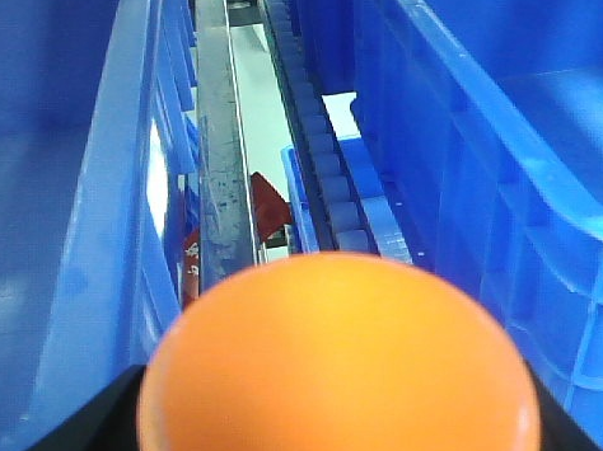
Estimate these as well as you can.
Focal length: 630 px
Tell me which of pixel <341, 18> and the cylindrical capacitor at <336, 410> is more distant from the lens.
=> pixel <341, 18>
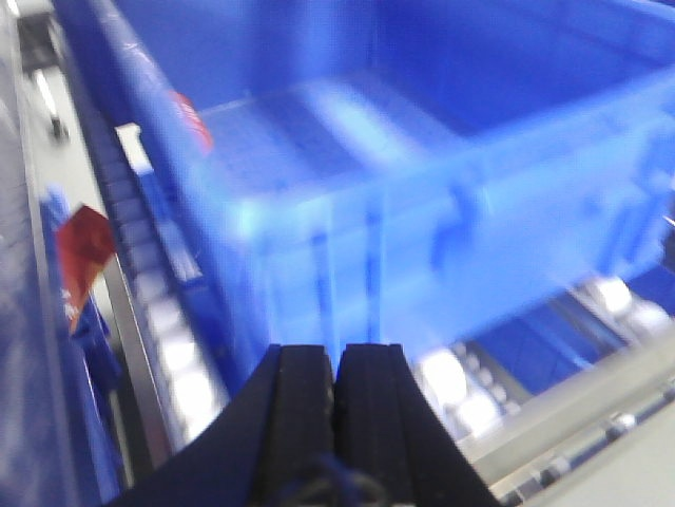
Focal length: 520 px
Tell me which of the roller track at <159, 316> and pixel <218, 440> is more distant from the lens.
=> the roller track at <159, 316>
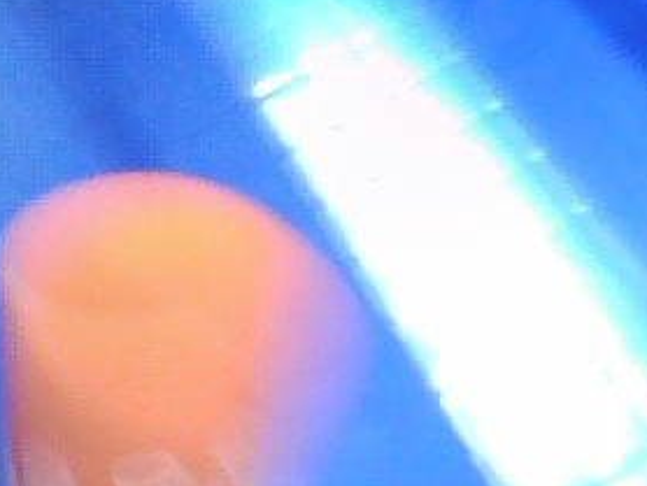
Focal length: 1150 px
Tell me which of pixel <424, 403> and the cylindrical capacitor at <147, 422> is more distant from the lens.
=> pixel <424, 403>
